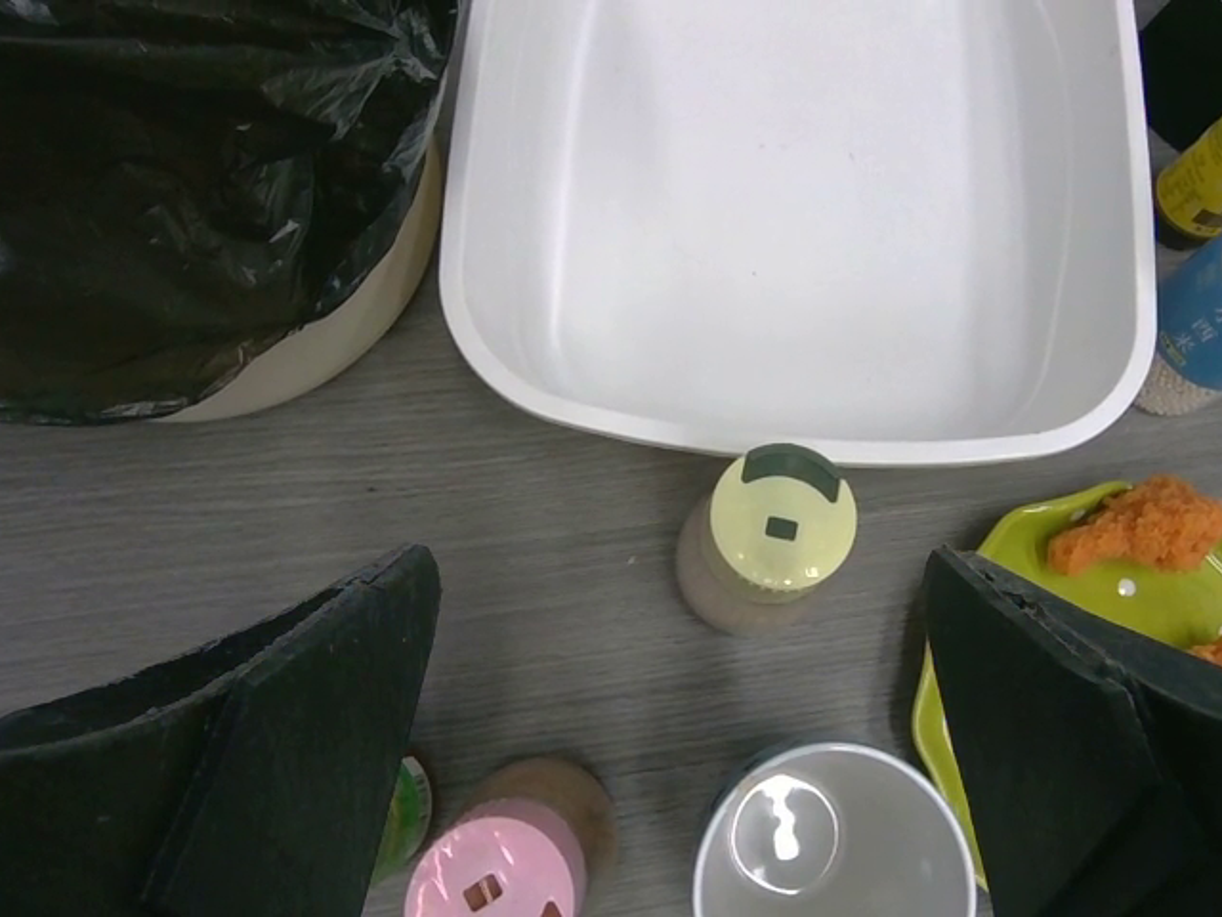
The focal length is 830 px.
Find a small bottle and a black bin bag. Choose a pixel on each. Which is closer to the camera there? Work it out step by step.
Small bottle: at (766, 535), depth: about 25.6 cm
Black bin bag: at (165, 148), depth: about 19.5 cm
Compare the depths: 19.5 < 25.6
Closer to the camera: black bin bag
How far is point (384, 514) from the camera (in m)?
0.355
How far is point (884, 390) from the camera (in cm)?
38.4
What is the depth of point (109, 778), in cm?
6.3
